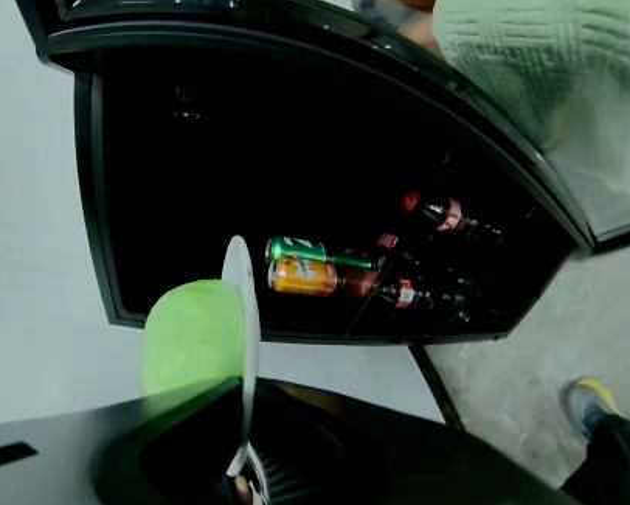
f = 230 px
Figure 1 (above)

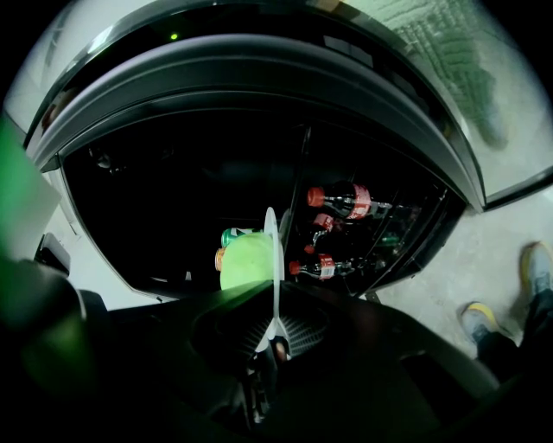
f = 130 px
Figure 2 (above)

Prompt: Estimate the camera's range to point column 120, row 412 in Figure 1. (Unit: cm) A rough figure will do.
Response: 4

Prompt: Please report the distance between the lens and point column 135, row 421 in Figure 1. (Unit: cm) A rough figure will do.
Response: 4

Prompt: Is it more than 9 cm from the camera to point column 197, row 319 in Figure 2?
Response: no

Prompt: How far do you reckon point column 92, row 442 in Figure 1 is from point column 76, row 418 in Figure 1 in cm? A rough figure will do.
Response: 1

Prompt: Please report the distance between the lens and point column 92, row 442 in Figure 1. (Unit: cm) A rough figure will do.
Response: 3

